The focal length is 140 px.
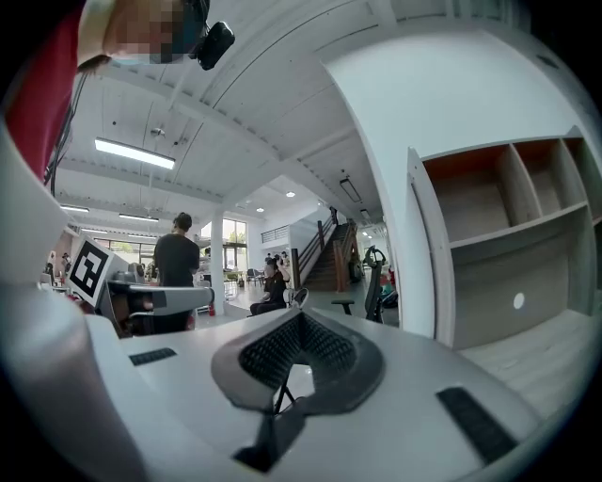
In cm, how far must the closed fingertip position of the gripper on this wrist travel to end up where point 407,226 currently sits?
43.3

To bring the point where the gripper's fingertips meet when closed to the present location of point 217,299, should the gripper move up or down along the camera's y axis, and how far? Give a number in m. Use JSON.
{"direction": "down", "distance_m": 1.315}

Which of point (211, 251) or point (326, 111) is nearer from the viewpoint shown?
point (326, 111)

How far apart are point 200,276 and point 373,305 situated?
3875 mm

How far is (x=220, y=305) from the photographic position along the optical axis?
9.257 feet

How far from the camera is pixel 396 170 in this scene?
40.0 cm

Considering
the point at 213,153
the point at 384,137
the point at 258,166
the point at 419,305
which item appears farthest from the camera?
the point at 258,166

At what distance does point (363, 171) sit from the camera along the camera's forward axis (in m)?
2.654

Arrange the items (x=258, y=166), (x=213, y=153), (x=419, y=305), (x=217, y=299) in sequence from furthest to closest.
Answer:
1. (x=217, y=299)
2. (x=258, y=166)
3. (x=213, y=153)
4. (x=419, y=305)

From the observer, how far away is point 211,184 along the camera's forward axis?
260.4 centimetres

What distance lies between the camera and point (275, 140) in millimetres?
1811

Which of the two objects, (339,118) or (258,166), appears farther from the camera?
(258,166)

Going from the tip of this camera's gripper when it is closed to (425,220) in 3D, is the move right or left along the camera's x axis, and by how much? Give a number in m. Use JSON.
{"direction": "right", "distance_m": 0.343}

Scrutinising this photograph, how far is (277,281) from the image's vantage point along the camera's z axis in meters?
1.961

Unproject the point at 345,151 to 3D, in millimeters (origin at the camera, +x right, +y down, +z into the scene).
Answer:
(706, -1481, 2102)

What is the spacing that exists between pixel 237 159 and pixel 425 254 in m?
2.676

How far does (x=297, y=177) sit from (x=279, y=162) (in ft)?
1.655

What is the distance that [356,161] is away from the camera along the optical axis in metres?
2.355

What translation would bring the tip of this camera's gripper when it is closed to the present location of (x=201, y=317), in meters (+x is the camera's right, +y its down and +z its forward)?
(-2.162, 1.612, 2.336)

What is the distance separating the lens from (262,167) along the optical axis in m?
2.366

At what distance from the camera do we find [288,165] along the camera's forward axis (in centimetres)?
218.4

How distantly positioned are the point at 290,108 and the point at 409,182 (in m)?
1.757

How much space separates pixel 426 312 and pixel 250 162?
9.132 ft

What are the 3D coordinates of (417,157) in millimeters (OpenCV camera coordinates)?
(278, -201, 265)

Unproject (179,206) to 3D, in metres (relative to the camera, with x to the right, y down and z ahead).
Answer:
(-3.309, -0.886, 3.043)

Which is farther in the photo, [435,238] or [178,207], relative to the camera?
[178,207]

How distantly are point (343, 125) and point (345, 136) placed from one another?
22.1 cm
